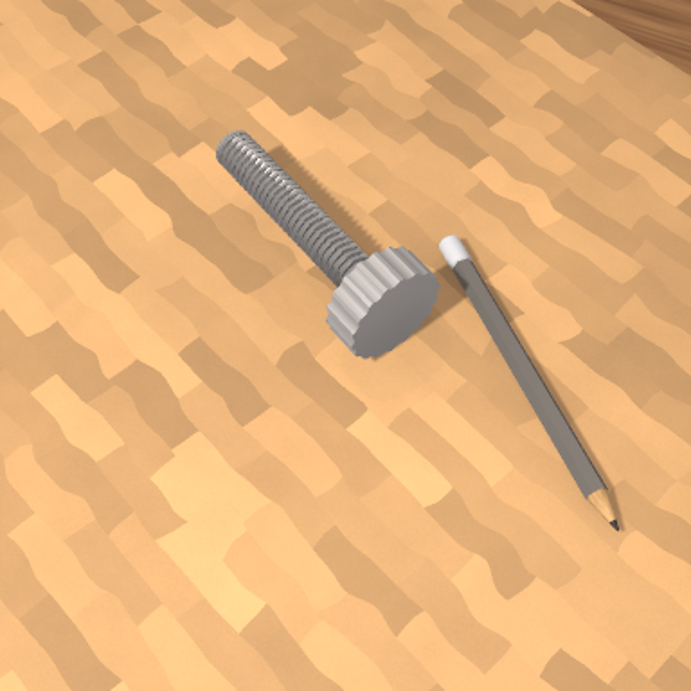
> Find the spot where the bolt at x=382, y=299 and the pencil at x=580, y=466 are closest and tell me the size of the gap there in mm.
16
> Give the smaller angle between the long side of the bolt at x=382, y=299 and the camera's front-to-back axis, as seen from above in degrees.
32
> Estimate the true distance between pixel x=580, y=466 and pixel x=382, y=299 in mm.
83
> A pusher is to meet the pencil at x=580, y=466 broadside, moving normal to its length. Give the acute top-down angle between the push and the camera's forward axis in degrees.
68
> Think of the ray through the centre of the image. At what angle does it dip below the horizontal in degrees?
57
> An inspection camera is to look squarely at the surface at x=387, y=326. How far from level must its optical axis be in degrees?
0
